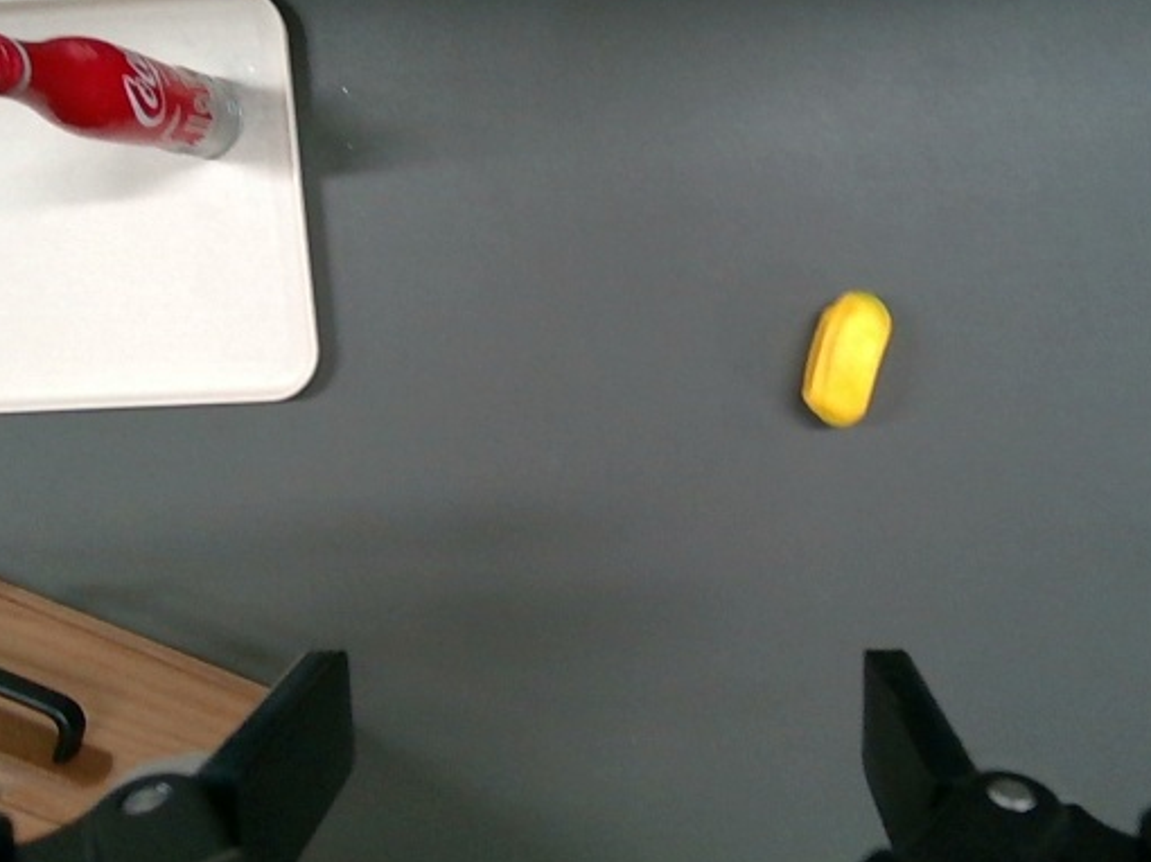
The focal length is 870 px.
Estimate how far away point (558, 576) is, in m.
0.589
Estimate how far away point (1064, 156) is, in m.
0.546
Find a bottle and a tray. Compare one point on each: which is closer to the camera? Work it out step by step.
Bottle: at (95, 86), depth ≈ 43.0 cm
Tray: at (102, 276), depth ≈ 56.9 cm
Depths: 43.0 < 56.9
Closer to the camera: bottle
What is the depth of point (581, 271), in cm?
56.2
